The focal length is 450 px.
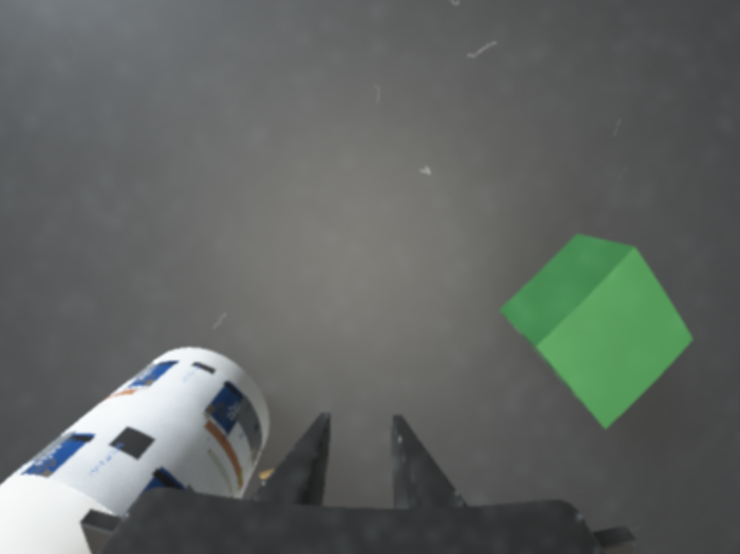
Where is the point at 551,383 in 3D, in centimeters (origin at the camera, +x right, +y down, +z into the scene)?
(8.8, 5.2, 20.4)

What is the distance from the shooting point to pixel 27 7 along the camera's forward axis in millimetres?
170

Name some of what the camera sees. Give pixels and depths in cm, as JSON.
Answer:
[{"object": "block", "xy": [599, 324], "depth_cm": 14.6}, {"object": "bottle", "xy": [102, 467], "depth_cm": 10.4}]

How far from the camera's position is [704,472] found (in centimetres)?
21.6

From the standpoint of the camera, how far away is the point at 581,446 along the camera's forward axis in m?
0.210

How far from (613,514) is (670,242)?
163 millimetres

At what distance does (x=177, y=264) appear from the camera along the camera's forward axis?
195 mm

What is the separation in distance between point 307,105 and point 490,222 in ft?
0.308

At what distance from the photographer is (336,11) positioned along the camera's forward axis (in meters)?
0.174

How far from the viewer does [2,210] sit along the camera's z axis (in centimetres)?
19.2

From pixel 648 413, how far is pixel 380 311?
15.9 centimetres

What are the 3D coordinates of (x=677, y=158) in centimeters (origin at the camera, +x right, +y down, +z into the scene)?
(15.3, -5.7, 18.3)

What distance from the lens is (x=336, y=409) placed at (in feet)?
0.679

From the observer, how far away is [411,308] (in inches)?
7.77
